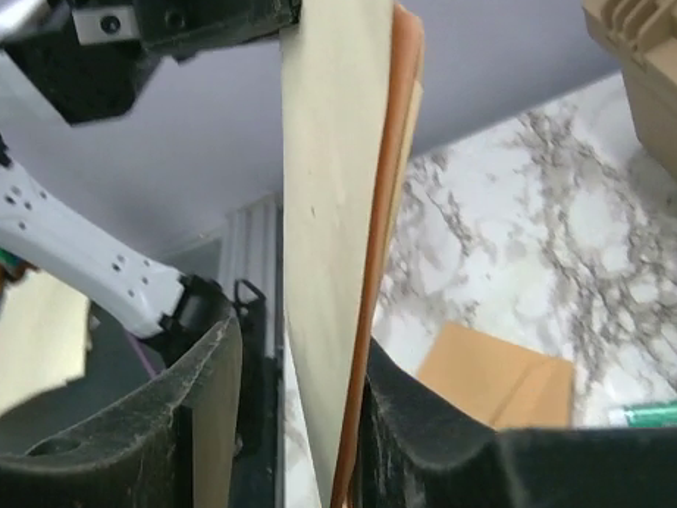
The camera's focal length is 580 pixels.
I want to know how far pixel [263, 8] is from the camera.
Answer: About 11.5 cm
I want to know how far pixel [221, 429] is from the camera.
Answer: About 11.6 cm
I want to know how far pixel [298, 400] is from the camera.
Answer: About 60.4 cm
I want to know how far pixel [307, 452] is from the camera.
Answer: About 56.0 cm
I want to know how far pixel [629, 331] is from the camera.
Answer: About 49.2 cm
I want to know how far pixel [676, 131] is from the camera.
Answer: About 49.0 cm
